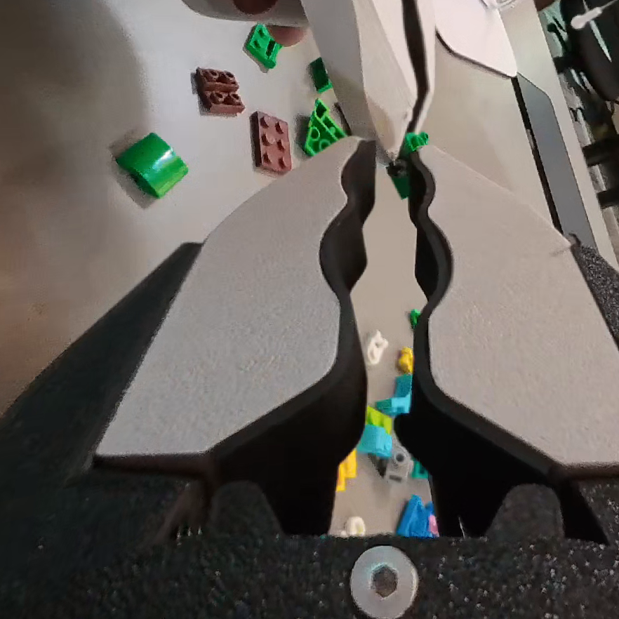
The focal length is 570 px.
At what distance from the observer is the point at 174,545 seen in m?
0.060

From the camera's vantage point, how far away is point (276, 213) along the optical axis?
0.101 meters

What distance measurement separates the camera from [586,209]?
1.786ft

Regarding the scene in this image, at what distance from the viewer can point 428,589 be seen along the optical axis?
0.054 meters

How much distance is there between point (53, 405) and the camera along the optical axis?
7.7 centimetres

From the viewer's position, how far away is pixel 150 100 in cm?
18.7

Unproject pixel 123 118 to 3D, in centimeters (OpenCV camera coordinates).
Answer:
(-5.8, -6.3, 17.9)

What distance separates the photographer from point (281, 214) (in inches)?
3.97

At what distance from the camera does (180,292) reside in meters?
0.089

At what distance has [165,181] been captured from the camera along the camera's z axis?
7.09 inches

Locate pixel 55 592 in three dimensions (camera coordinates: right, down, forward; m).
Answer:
(-0.022, 0.024, 0.062)
